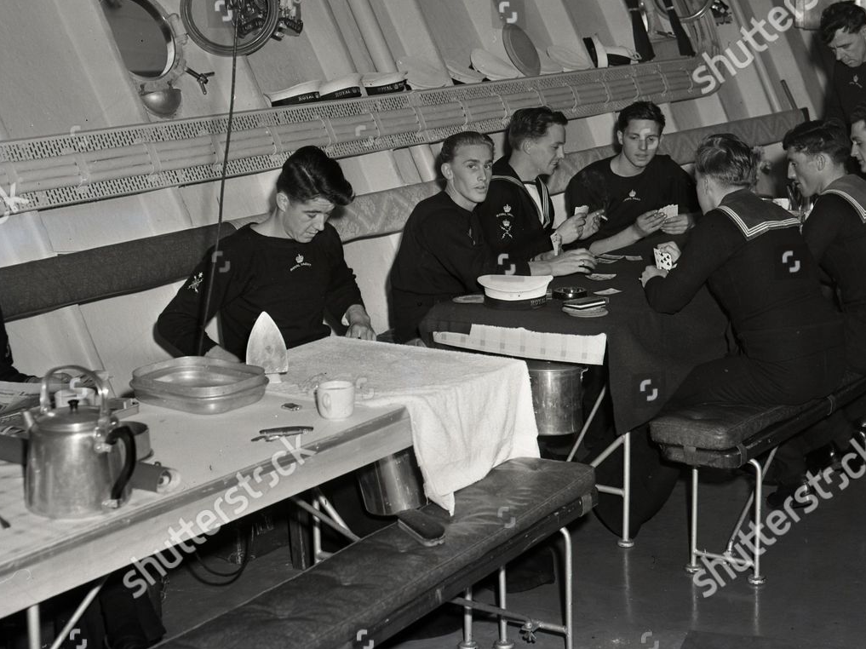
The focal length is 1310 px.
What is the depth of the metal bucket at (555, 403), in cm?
513.3
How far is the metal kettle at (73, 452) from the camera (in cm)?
301.2
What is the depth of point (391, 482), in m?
4.082
